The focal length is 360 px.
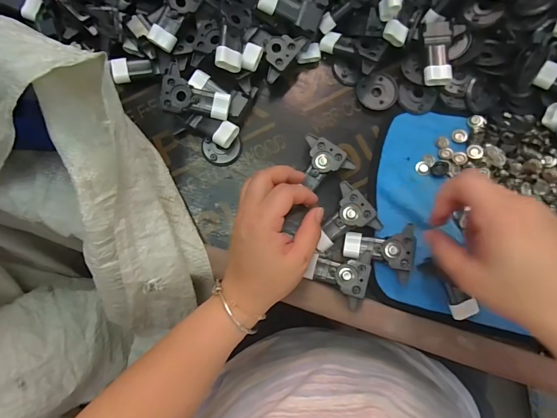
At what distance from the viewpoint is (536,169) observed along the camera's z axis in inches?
13.79

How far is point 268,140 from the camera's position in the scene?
37.9cm

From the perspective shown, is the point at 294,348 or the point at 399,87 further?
the point at 294,348

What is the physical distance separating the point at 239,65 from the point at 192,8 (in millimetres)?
78

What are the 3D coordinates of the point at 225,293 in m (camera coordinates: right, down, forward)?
(-0.046, 0.073, 0.309)

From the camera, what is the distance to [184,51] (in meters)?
0.369

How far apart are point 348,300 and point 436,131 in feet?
0.651

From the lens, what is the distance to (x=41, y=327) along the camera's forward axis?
543mm

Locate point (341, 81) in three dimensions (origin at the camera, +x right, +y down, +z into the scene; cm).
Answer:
(6.8, -13.8, 38.5)

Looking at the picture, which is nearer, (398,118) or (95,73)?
(95,73)

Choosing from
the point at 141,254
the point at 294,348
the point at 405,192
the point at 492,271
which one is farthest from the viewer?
the point at 294,348

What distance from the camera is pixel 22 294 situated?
1.856 ft

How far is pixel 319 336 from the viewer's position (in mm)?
436

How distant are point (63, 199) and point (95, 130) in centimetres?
10.0

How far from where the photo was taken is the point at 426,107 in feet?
1.236

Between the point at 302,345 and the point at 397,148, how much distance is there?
0.249 metres

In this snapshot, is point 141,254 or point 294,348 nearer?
point 141,254

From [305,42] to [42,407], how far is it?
1.915 ft

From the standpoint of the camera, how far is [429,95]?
375mm

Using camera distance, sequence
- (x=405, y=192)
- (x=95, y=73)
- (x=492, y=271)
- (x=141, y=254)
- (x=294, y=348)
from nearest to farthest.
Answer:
(x=492, y=271) → (x=95, y=73) → (x=141, y=254) → (x=405, y=192) → (x=294, y=348)

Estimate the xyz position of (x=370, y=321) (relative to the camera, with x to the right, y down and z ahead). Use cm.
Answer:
(8.8, 10.8, 34.2)

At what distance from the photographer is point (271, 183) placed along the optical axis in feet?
1.013

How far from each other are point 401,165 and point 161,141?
254 millimetres
